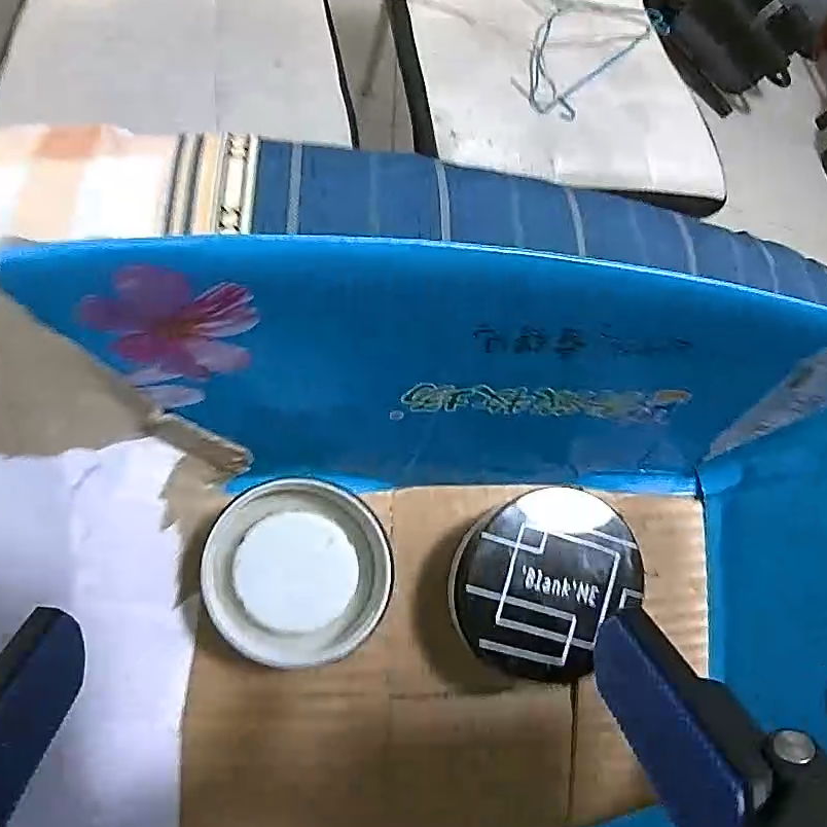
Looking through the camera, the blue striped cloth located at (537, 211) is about 10.7 in away.
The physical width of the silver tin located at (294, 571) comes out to 2.5 in.
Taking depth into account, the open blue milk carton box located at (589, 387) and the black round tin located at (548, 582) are 2.9 in apart.
